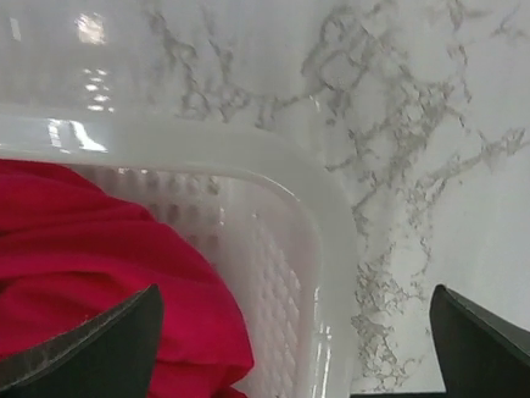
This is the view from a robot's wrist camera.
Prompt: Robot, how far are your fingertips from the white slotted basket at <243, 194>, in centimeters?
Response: 10.2 cm.

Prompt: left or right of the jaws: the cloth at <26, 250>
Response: Left.

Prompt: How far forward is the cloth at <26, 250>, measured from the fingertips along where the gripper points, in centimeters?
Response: 3.3 cm.

